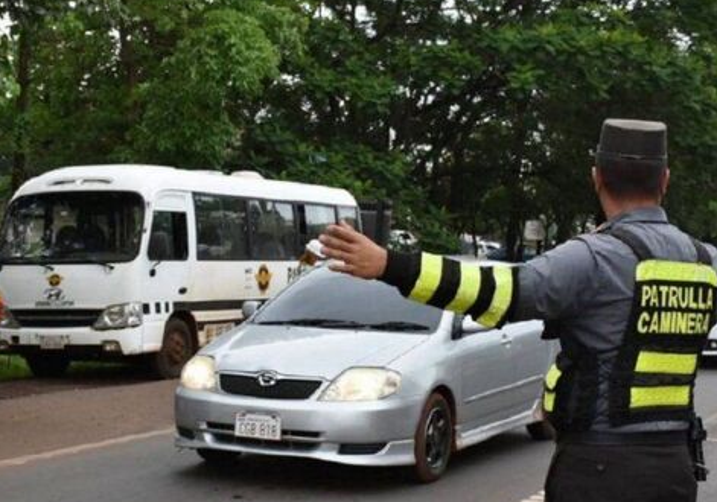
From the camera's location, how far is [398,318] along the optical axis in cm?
839

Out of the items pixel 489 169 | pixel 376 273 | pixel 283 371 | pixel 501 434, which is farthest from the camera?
pixel 489 169

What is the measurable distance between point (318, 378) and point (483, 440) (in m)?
1.85

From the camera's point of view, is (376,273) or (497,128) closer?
(376,273)

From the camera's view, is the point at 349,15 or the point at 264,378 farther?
the point at 349,15

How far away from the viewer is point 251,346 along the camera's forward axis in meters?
7.98

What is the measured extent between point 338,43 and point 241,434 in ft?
53.0

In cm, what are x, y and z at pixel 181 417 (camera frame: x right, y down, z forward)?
(-116, 110, 785)

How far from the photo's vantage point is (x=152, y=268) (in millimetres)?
14294

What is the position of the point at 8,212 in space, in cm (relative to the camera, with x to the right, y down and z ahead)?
(-427, -47, 1464)

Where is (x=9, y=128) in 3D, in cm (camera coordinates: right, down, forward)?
(-519, -182, 1792)

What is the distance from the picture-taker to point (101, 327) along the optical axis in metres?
13.8

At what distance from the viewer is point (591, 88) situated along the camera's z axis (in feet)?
75.9

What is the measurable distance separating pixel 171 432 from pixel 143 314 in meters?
4.32

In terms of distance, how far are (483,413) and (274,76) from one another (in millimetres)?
10088

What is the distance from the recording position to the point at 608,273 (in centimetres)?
313

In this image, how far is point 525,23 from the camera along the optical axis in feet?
78.9

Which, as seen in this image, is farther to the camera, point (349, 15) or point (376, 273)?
point (349, 15)

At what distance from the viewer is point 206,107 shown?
17.7 metres

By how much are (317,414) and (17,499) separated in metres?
1.87

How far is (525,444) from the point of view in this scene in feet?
31.5

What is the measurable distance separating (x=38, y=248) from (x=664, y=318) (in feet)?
39.6

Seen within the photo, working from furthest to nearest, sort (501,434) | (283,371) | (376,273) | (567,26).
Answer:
(567,26) > (501,434) > (283,371) > (376,273)
